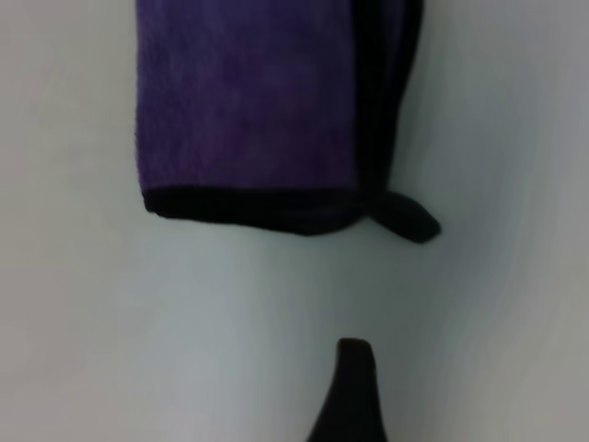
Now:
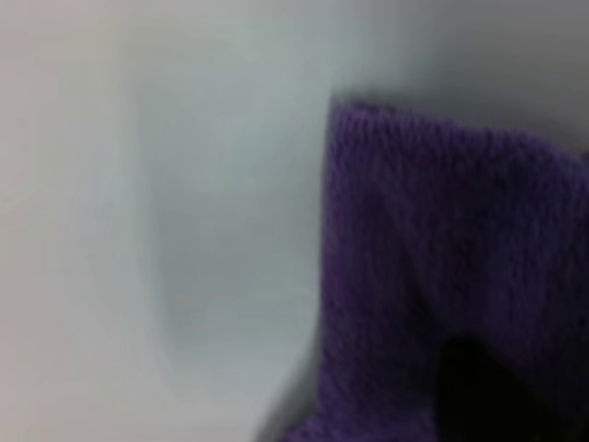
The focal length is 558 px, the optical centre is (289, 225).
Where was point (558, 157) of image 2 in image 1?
out of view
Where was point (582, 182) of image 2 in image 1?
out of view
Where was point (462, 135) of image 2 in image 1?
out of view
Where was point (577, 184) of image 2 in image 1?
out of view
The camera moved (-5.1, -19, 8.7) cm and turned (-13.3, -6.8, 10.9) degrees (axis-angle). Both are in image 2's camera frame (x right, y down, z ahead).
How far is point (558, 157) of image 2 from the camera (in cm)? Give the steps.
In image 1: out of view, so can't triangulate
Depth ≈ 11.5 cm
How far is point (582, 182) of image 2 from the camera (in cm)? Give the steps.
In image 1: out of view, so can't triangulate
Depth ≈ 11.2 cm
